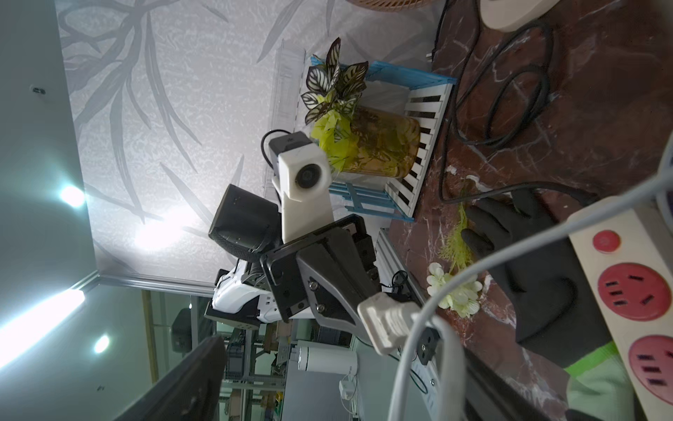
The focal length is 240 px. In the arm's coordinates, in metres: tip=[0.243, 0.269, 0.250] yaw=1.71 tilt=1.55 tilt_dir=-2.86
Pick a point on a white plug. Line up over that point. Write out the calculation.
White plug: pixel (386, 324)
Going straight down, the gripper lands: right of the image
Offset right in the image ≈ -0.014 m
Offset up in the image ≈ 0.021 m
Image right, in the arm's axes = (cos(yaw), sin(yaw)) = (cos(1.71), sin(1.71)) = (-0.139, 0.990)
Image up, in the arm's axes = (-sin(yaw), cos(yaw)) = (-0.990, -0.139)
Move = offset right · image right + offset up · image up = -0.014 · (-0.139, 0.990) + 0.021 · (-0.990, -0.139) = (-0.019, -0.017) m
Target = tip + move = (0.243, 0.269) + (-0.019, -0.017) = (0.224, 0.252) m
Length of the move = √((-0.019)² + (-0.017)²) = 0.025 m
Lined up to begin with (within 0.02 m)? 0.025 ≥ 0.02, so no
